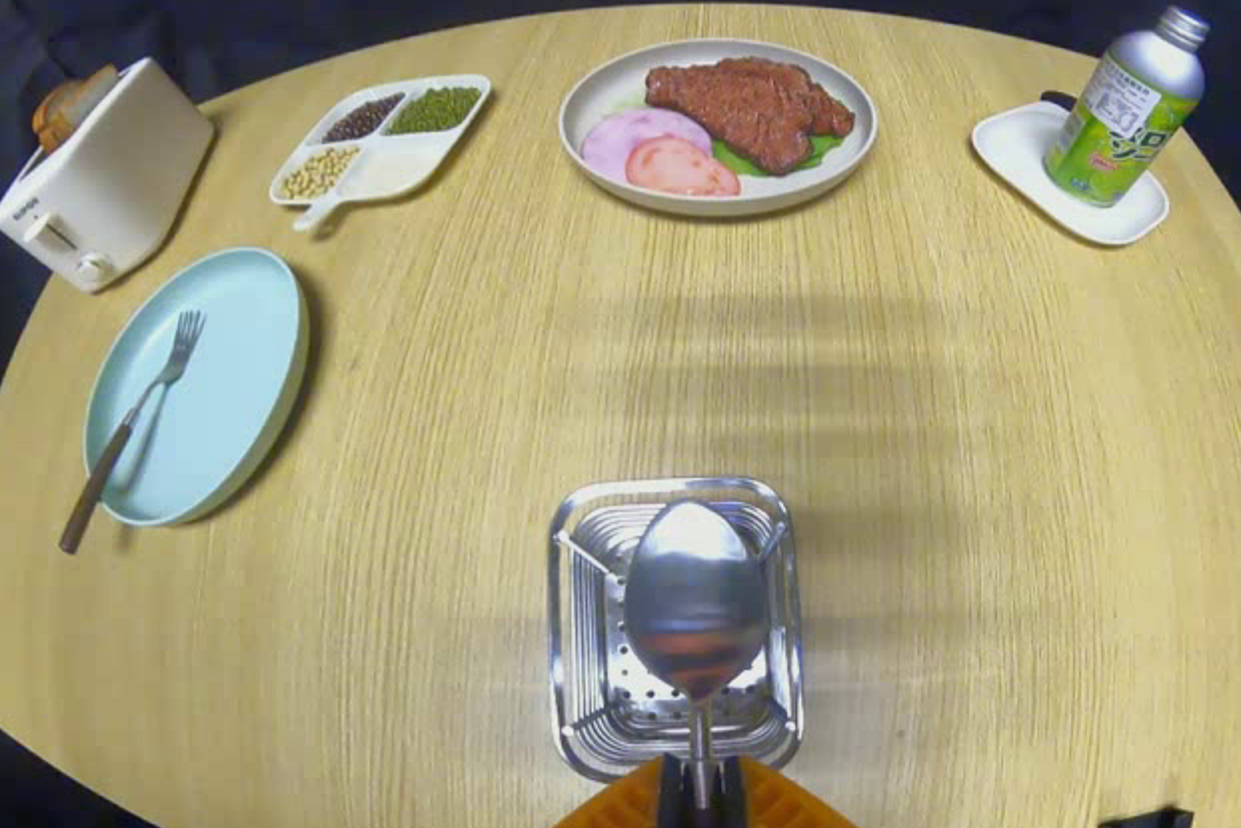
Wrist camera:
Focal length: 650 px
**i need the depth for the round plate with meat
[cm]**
34.8

